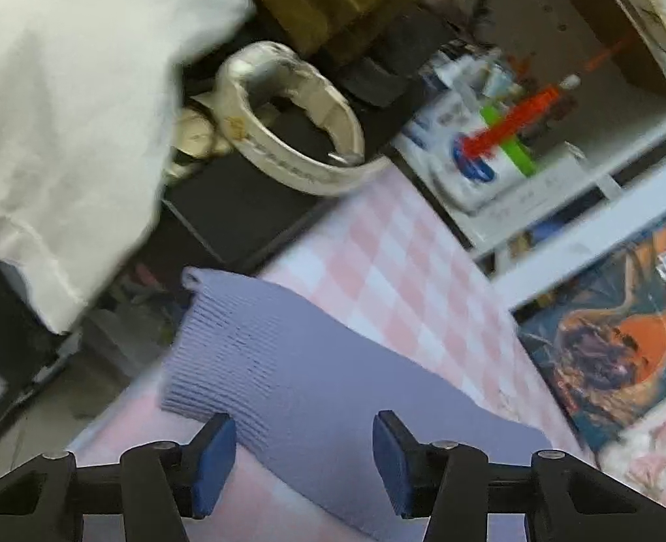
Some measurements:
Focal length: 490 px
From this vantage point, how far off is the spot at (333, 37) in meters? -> 0.259m
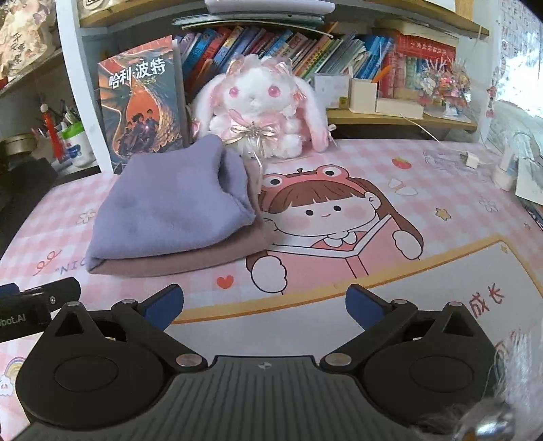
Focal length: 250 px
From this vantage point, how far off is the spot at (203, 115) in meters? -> 0.386m
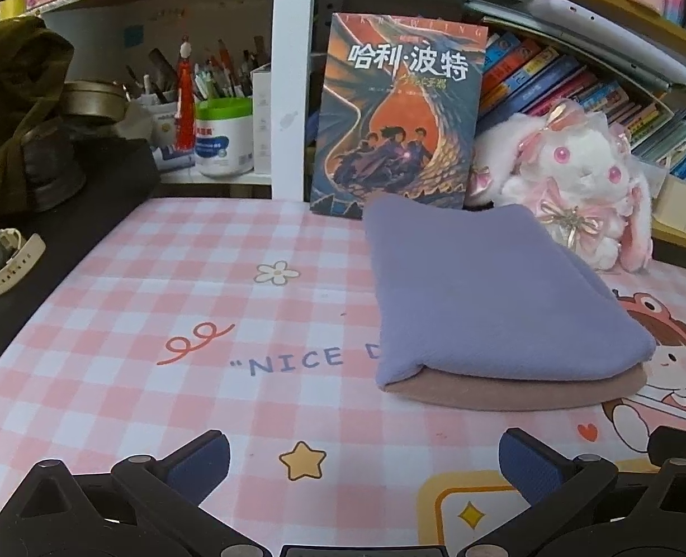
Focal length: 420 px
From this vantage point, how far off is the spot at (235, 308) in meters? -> 0.318m
